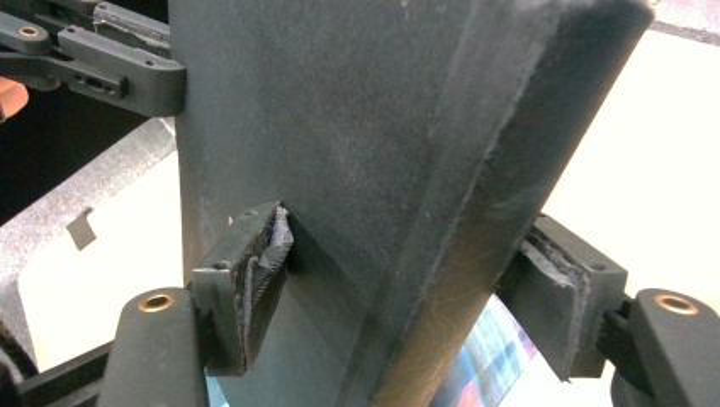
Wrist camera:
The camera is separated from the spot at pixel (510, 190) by 5.4cm.
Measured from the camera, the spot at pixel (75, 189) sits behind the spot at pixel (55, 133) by 23.5cm.
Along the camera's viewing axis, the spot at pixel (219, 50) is 10.2cm out.
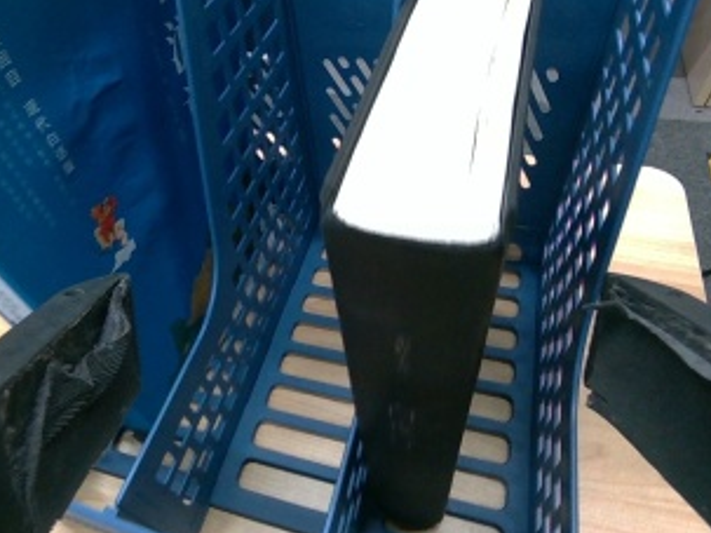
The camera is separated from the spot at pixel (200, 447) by 25.7cm.
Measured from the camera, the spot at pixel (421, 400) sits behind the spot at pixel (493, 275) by 4.2cm.
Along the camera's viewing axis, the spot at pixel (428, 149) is 11.9cm out.
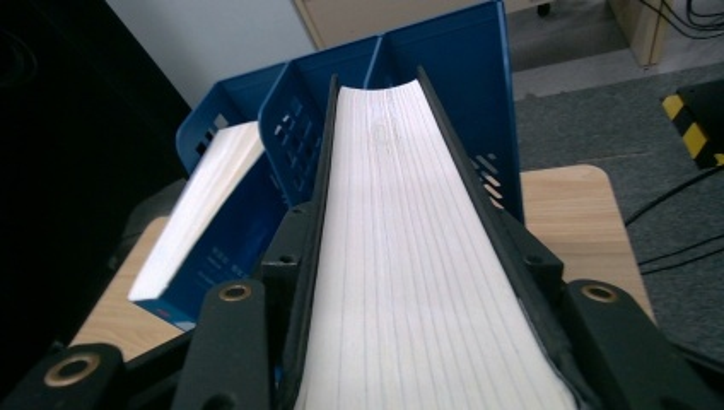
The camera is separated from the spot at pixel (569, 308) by 6.6cm.
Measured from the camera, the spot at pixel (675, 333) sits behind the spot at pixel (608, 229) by 42.4cm.
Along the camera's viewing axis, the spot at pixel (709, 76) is 122.0cm out.
